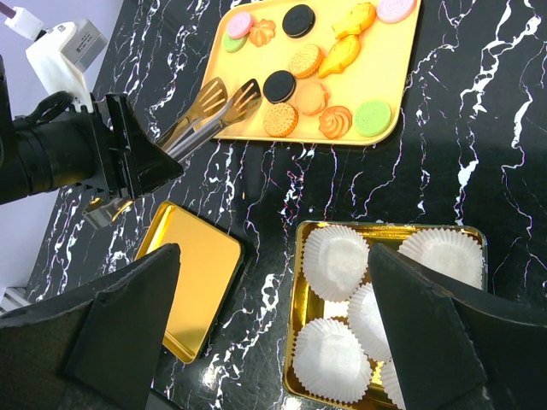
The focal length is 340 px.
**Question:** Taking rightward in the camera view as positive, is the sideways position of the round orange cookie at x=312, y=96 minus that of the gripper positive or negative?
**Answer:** positive

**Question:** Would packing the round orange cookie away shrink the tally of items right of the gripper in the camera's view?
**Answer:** yes

